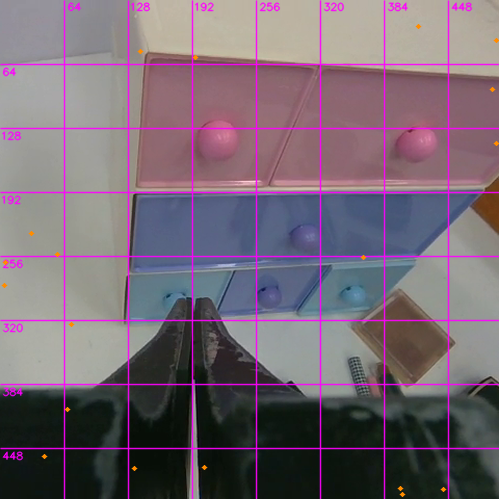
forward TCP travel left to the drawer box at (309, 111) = 4 inches
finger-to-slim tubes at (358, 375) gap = 11 inches
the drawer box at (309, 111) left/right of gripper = right
